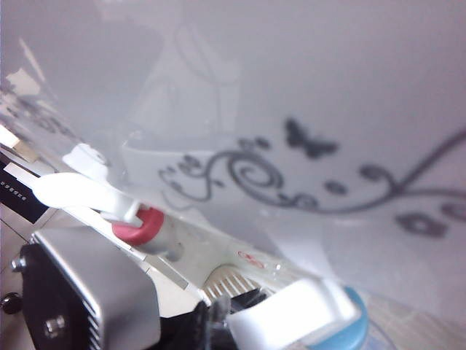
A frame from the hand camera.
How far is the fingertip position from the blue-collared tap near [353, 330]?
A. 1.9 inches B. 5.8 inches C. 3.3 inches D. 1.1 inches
A. 1.9 inches

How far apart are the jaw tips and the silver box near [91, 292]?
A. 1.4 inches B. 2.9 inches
A. 1.4 inches

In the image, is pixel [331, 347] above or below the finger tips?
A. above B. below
B. below

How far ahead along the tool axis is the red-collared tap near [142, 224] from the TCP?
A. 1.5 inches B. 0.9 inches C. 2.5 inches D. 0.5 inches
C. 2.5 inches

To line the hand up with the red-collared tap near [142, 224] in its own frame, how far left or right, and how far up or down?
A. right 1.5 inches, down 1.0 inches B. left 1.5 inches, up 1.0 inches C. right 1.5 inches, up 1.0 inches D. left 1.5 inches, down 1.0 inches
D. left 1.5 inches, down 1.0 inches

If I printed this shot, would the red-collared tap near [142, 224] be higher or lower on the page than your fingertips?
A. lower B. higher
B. higher

